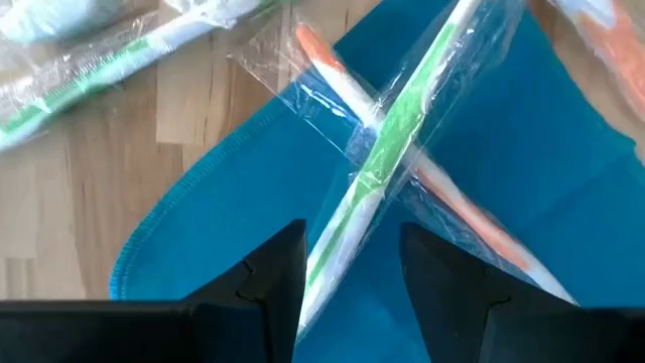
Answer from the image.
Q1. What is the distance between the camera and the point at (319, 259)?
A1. 118 mm

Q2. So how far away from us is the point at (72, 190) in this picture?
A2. 120 mm

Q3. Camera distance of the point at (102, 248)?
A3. 123 mm

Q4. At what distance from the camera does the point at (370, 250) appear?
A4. 126 mm

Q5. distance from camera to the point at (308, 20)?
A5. 116 mm

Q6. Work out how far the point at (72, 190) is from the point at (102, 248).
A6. 24 mm

